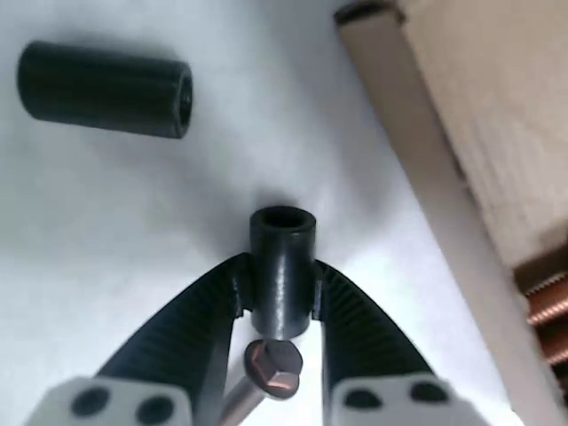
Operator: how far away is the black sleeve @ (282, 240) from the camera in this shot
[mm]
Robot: 102 mm
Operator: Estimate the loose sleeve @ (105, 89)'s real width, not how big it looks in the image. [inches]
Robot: 0.6 in
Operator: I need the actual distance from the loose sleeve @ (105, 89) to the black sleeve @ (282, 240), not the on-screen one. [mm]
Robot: 52 mm
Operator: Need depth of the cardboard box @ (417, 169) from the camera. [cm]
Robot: 9.7 cm
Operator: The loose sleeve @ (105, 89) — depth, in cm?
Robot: 7.9 cm
